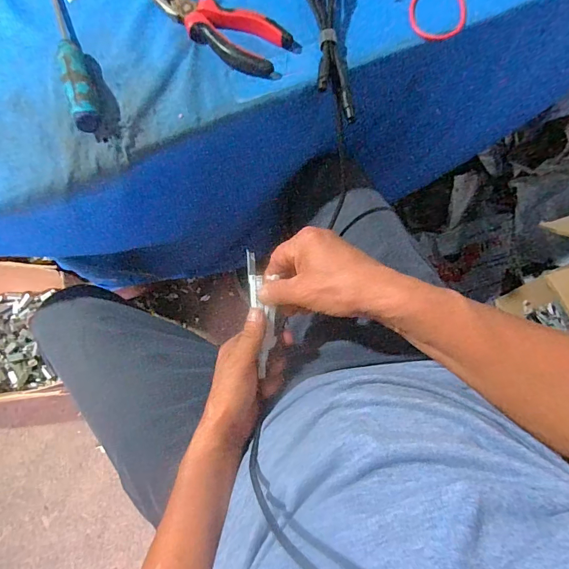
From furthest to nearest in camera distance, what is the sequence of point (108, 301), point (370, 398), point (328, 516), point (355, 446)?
point (108, 301) → point (370, 398) → point (355, 446) → point (328, 516)

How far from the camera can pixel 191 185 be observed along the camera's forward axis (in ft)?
1.941

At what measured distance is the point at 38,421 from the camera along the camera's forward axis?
94.5 centimetres

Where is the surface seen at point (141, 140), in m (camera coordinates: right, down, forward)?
(-0.147, -0.145, 0.390)

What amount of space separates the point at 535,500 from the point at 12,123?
550 mm

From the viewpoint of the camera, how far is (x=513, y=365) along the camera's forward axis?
30.6 cm

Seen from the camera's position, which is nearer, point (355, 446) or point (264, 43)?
point (355, 446)

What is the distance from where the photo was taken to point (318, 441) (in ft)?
0.968

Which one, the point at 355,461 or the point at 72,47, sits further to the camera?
the point at 72,47

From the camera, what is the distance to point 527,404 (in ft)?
1.018

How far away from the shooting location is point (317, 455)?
0.929 feet

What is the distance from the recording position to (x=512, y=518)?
237 millimetres

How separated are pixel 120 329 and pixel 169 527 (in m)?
0.231

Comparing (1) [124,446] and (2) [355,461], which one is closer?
(2) [355,461]

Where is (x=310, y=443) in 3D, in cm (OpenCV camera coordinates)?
(1.9, 12.4, 29.7)

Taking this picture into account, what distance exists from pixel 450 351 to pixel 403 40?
1.080ft

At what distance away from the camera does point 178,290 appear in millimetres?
983

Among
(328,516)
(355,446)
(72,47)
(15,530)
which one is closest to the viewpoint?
(328,516)

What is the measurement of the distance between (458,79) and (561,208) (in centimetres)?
35.0

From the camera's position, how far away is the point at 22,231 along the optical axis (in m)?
0.411

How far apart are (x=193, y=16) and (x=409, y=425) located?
1.453 feet

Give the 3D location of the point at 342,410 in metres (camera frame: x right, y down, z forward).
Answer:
(0.045, 0.102, 0.310)

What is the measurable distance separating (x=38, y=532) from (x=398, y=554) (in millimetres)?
965
